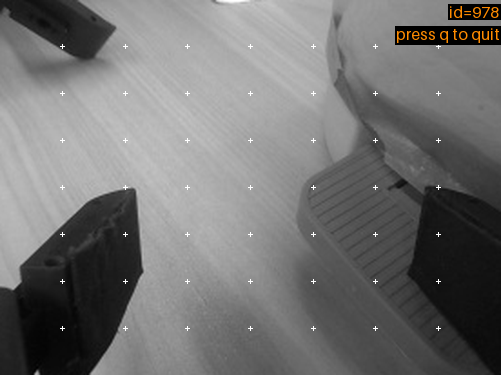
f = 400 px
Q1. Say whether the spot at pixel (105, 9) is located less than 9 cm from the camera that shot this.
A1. nope

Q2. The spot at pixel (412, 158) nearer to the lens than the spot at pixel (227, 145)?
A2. yep

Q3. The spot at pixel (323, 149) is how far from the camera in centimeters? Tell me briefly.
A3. Approximately 17.1 cm.

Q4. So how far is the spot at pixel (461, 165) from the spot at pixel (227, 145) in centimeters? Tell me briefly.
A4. 9.9 cm or so.

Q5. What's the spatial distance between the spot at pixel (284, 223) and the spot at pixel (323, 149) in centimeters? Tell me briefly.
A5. That's roughly 4.2 cm.

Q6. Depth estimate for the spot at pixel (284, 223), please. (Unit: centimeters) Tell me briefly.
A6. It's about 14.9 cm away.

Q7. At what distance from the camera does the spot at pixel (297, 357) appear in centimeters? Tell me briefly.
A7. The depth is 12.2 cm.

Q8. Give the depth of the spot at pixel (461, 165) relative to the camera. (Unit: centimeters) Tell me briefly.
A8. About 9.0 cm from the camera.

